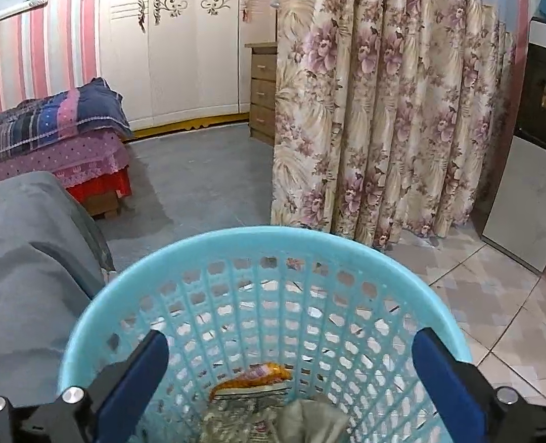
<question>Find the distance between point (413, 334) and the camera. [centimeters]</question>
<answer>Estimated at 20 cm.</answer>
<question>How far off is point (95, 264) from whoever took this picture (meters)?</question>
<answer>That's 0.34 m.</answer>
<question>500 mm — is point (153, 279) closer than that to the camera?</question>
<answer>Yes.</answer>
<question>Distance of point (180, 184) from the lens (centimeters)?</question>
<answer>It's roughly 160 cm from the lens.</answer>
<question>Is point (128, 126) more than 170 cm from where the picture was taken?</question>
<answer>No.</answer>
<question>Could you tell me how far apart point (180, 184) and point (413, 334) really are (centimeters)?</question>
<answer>About 155 cm.</answer>
